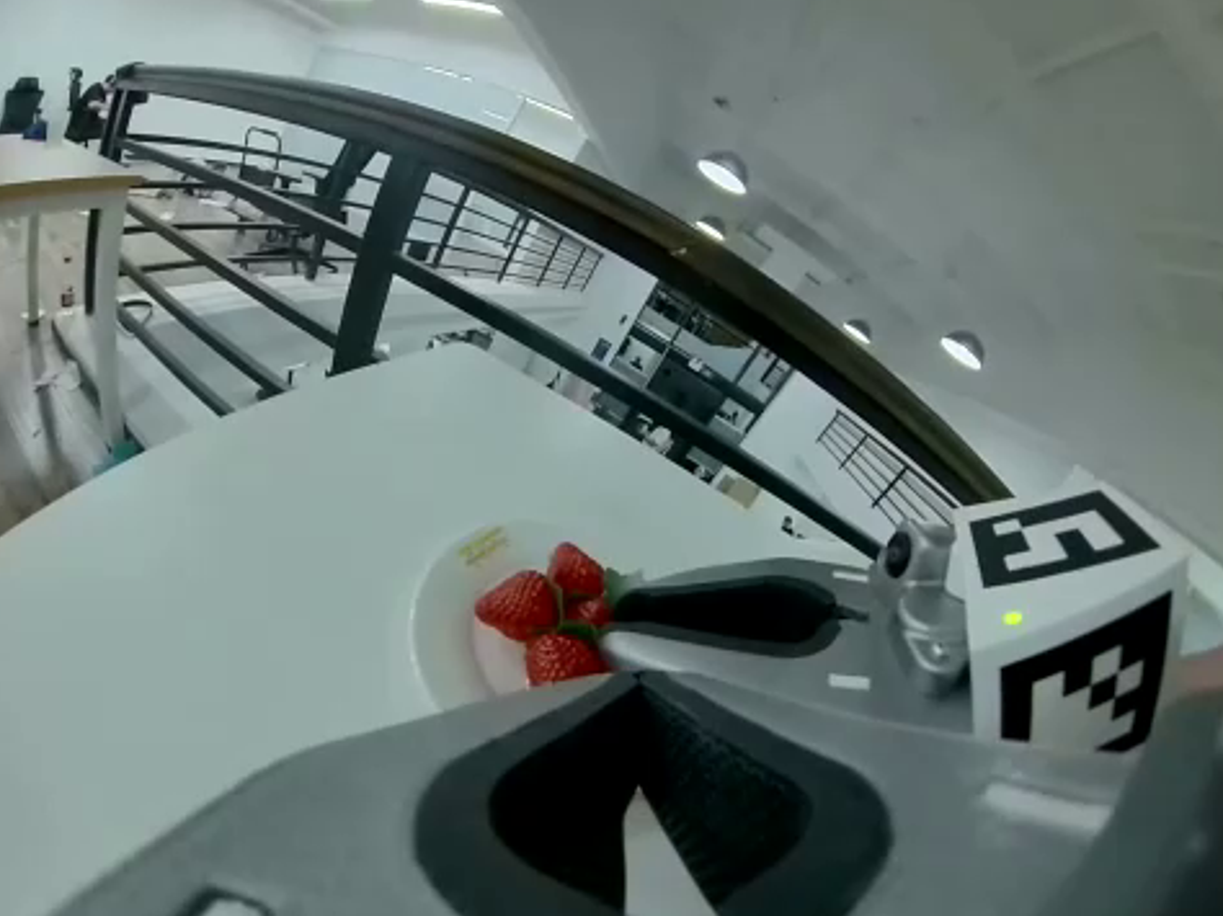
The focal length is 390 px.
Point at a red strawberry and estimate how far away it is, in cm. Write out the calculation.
Position in the image: (517, 607)
Edges: (492, 626), (553, 588)
Apparent size = sqrt((553 - 492)^2 + (626 - 588)^2) = 72 px
Real size: about 3.2 cm
Distance from the camera = focal length * real size / apparent size = 390 * 3.2 / 72 = 17.3 cm
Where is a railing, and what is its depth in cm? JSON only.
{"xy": [488, 176], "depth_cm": 43.8}
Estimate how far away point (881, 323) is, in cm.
615.6
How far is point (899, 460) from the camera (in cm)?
583.3
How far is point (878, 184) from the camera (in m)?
3.226
